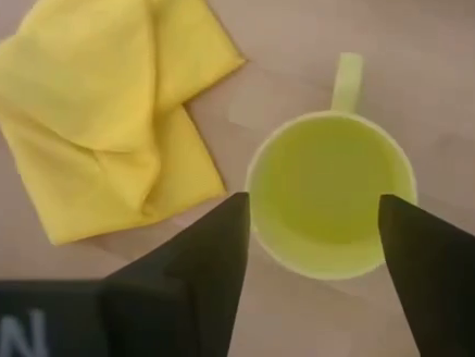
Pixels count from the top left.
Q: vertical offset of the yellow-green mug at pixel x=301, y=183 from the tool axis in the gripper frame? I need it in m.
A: 0.03 down
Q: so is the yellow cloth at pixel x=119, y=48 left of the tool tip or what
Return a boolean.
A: True
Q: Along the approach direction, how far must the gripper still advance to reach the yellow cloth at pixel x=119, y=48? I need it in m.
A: 0.18
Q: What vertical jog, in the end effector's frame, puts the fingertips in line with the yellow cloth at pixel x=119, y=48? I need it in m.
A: 0.04 up
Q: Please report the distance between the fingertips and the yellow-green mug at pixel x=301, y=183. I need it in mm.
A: 106
